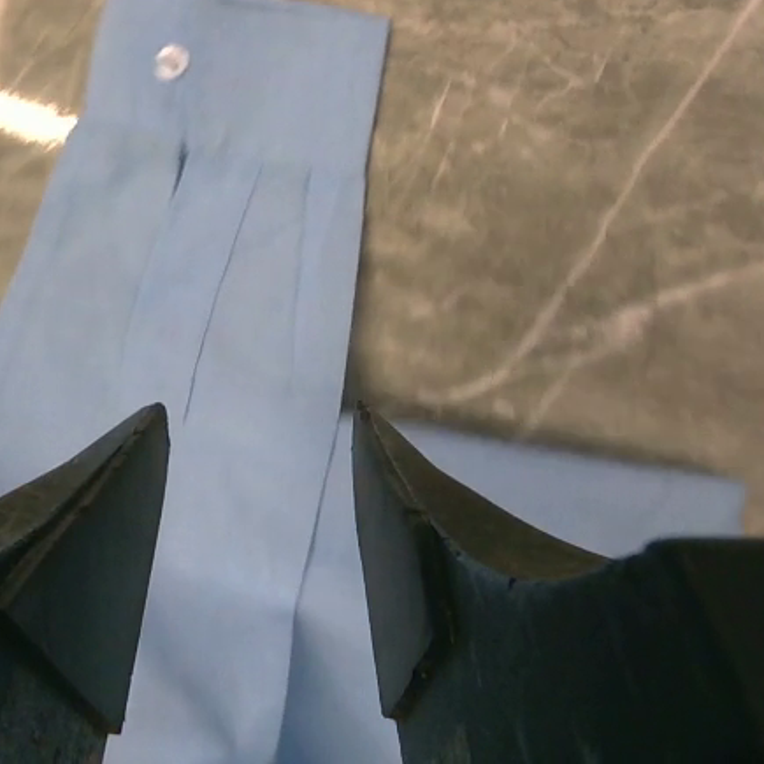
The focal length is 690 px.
Along the image's vertical axis, the white button at 171,62 is displaced from the cloth at 187,273 in this direction: up.
In image coordinates, the cloth at 187,273 lies on the following side of the gripper: left.
Direction to move the gripper sideways, toward the white button at 171,62: left.
